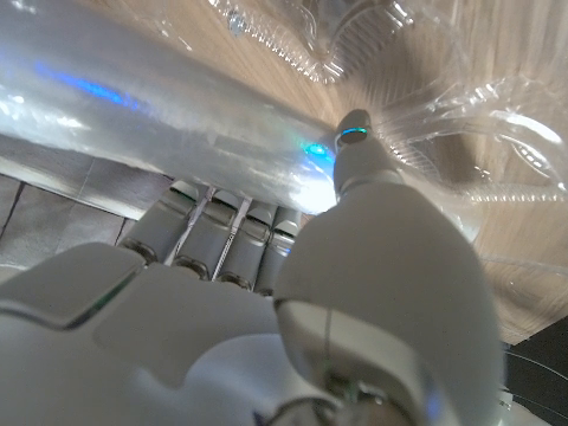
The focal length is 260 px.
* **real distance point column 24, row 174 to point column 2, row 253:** 14 cm
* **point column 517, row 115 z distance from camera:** 16 cm
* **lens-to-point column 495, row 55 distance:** 13 cm
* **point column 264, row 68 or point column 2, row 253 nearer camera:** Point column 264, row 68
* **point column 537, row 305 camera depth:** 41 cm
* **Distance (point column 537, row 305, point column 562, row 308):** 4 cm
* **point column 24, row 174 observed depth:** 47 cm
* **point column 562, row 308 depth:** 37 cm
